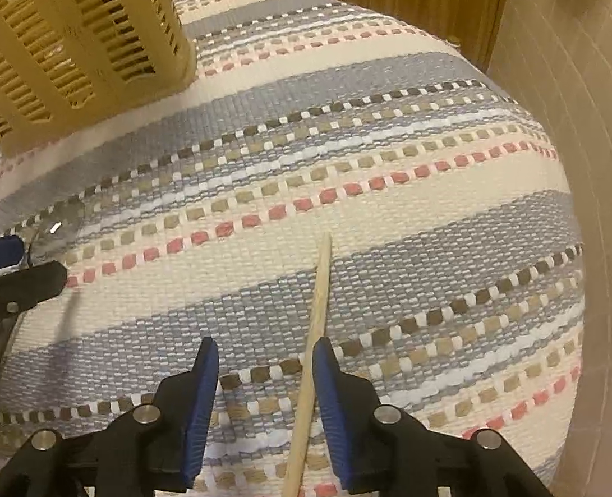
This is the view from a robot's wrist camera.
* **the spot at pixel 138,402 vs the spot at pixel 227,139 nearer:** The spot at pixel 138,402.
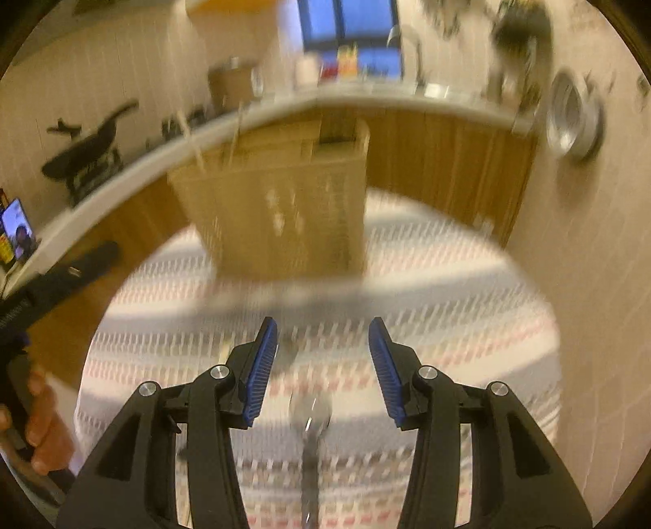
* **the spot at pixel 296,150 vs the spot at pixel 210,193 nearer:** The spot at pixel 210,193.
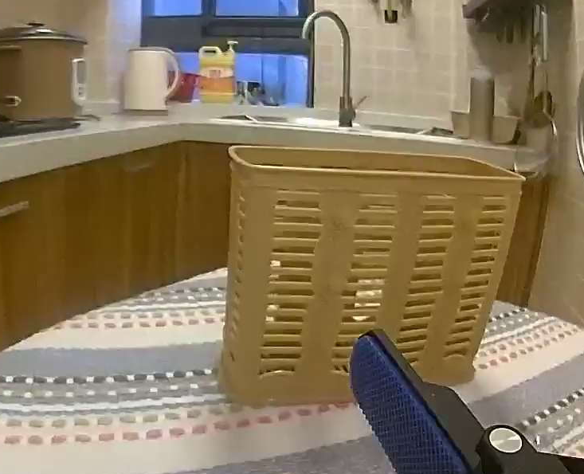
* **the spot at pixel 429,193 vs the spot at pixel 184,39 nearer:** The spot at pixel 429,193.
